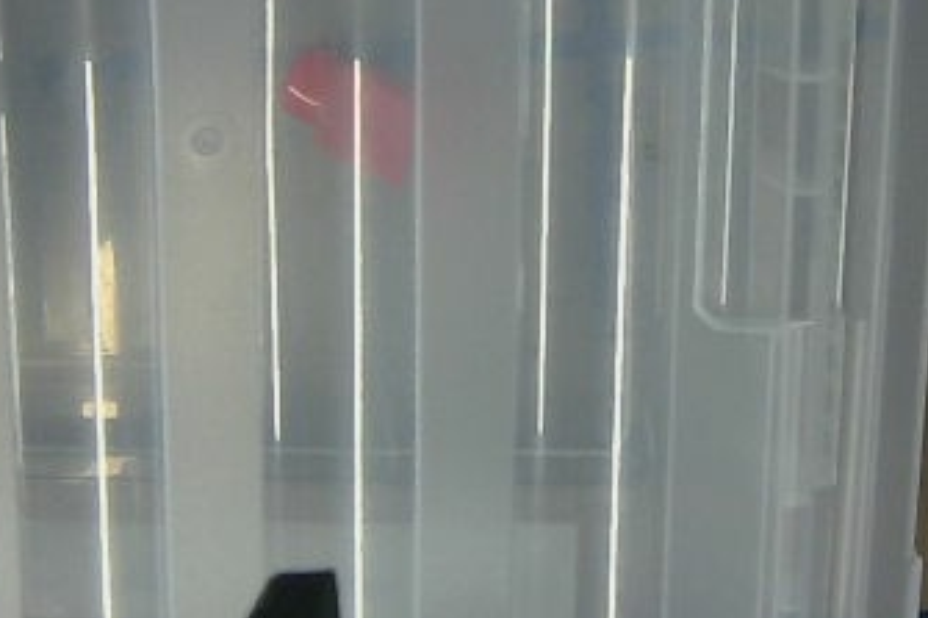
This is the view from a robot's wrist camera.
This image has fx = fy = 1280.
With the gripper as reference, the red block located at (361, 87) sits to the left.
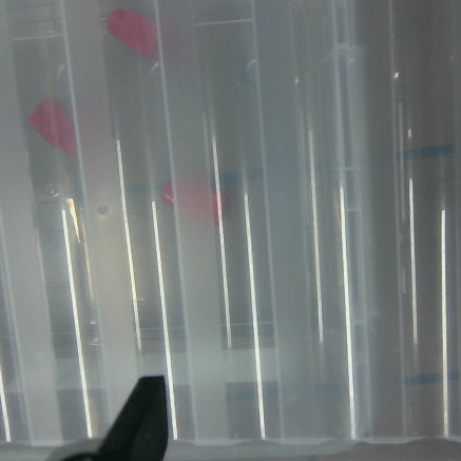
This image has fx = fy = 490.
With the gripper as reference, the red block located at (50, 118) sits to the left.
